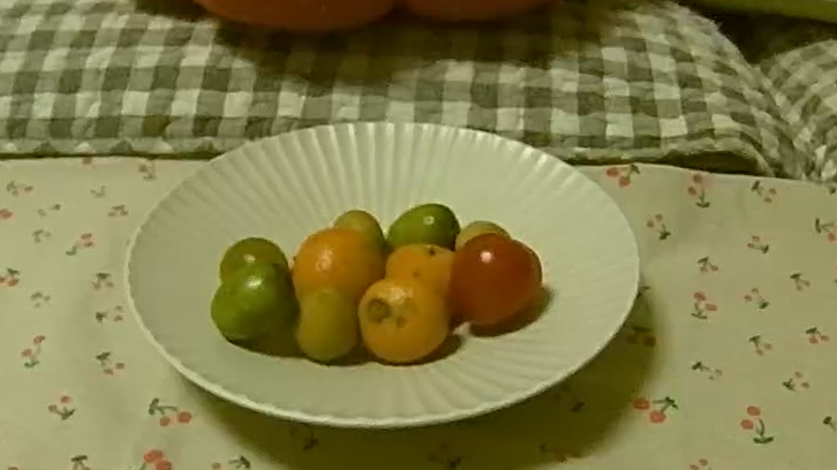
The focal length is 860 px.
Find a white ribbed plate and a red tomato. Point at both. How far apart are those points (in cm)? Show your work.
White ribbed plate: at (280, 187), depth ≈ 41.0 cm
Red tomato: at (497, 270), depth ≈ 32.8 cm
Gap in the image plane ≈ 10.2 cm
Depth gap = 41.0 - 32.8 = 8.2 cm
Distance = √(gap in the image plane² + depth gap²) = √(10.2² + 8.2²) = 13.1 cm
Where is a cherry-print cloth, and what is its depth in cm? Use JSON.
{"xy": [824, 379], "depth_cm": 33.3}
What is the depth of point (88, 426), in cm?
32.1
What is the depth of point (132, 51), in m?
0.486
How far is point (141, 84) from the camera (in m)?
0.477
